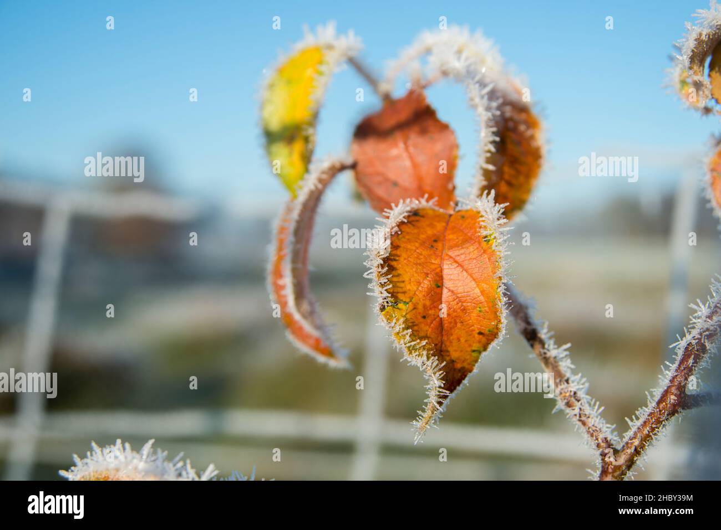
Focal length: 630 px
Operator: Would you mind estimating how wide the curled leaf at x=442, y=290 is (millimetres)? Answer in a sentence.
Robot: My estimate is 26 mm.
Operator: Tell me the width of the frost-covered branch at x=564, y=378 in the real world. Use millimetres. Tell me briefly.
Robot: Looks like 5 mm.
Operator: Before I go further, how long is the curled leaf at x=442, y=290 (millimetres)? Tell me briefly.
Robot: Roughly 45 mm at its longest.
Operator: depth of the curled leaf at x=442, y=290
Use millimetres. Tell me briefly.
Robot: 126 mm, roughly.
